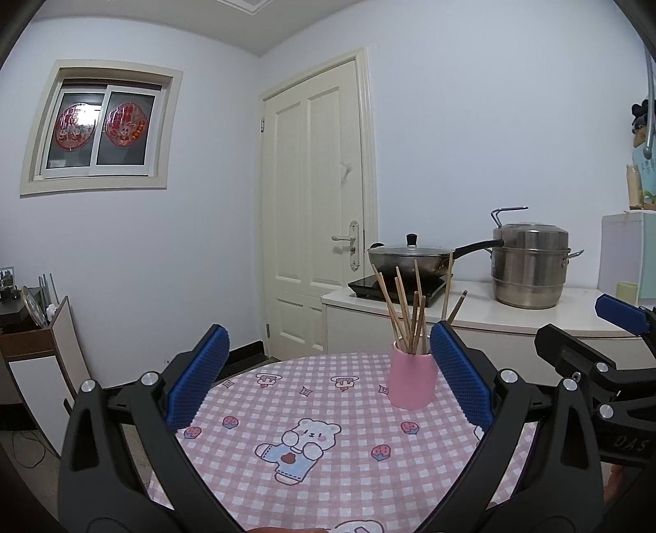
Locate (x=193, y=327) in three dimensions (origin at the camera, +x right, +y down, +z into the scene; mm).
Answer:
(-909, 497, 1459)

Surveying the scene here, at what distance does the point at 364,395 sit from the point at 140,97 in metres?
1.97

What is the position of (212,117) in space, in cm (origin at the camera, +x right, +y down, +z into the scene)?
(-83.2, -95.1, 146.9)

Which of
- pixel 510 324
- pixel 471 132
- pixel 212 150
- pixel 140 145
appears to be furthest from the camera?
pixel 212 150

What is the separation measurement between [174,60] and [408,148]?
1702mm

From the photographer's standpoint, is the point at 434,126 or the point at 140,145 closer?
the point at 434,126

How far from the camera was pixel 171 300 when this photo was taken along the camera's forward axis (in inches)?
52.94

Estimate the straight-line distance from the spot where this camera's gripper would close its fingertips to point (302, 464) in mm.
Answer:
263

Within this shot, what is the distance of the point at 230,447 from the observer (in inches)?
10.02

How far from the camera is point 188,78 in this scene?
1.27m

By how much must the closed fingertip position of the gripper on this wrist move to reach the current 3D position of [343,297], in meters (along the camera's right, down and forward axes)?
(0.044, 0.112, 0.693)

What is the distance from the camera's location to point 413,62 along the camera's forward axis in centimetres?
97.9

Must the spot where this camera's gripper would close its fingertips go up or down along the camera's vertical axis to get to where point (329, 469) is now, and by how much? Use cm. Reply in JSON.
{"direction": "down", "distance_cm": 23.6}

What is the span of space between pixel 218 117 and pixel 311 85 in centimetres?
69.7

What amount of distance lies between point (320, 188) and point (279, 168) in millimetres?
400

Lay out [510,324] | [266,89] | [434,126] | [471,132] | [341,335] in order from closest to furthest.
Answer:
1. [510,324]
2. [341,335]
3. [471,132]
4. [434,126]
5. [266,89]

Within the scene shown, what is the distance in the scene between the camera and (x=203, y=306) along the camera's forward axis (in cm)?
152.5

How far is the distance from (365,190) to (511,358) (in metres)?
0.99

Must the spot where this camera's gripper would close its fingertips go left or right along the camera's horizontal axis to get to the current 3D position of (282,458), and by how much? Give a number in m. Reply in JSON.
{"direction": "left", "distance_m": 0.062}

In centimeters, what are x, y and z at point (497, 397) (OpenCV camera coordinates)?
(5.6, 4.8, 6.0)

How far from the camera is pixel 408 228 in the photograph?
1.13 metres

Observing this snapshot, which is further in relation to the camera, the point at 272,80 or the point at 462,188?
the point at 272,80

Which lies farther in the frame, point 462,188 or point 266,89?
point 266,89

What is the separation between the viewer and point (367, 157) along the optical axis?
47.61 inches

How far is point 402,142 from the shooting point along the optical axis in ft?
3.60

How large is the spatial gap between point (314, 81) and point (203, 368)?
68.35 inches

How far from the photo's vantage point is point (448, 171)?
98.1cm
